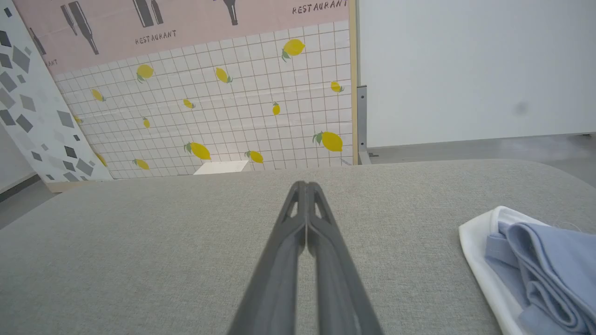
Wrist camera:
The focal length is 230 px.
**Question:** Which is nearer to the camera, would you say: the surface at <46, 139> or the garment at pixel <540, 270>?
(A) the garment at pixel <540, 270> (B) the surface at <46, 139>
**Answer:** (A) the garment at pixel <540, 270>

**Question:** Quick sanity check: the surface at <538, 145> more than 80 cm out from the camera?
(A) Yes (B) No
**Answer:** (A) Yes

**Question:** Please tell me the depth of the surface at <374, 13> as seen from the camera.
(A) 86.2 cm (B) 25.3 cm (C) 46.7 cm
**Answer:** (A) 86.2 cm

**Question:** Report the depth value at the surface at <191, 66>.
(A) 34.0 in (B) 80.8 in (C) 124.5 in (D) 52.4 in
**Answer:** (A) 34.0 in

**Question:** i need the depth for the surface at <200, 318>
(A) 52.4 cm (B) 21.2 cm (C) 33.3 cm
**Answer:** (B) 21.2 cm

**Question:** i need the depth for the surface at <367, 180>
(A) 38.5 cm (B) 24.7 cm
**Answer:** (A) 38.5 cm

